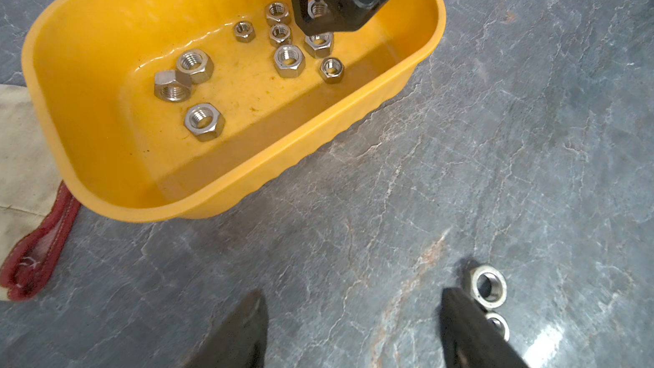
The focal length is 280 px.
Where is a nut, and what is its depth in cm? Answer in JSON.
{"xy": [203, 121], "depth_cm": 21.7}
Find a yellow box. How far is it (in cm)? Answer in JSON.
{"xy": [114, 31], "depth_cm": 20.4}
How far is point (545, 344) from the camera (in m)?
0.183
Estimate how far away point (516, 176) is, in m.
0.226
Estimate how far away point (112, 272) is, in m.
0.181
